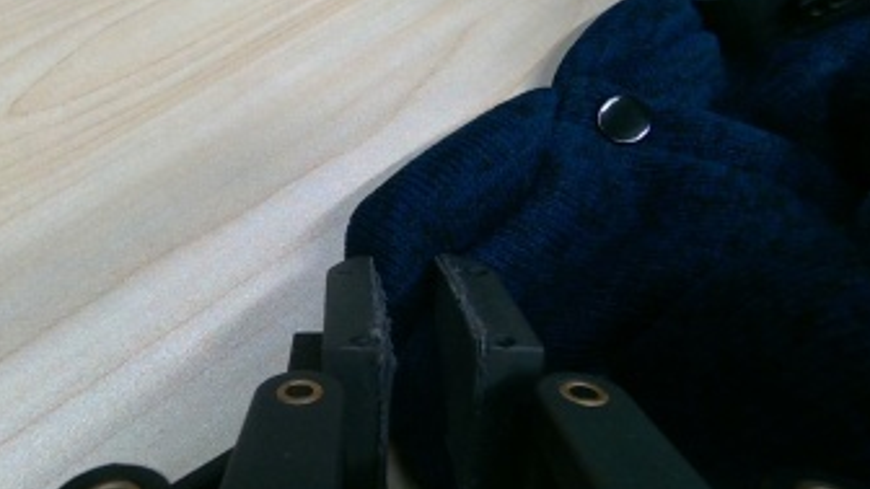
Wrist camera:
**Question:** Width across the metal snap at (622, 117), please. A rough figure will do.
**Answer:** about 1 cm

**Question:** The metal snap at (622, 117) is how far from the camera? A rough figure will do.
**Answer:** about 11 cm

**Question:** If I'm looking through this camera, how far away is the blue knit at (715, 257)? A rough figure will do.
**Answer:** about 10 cm

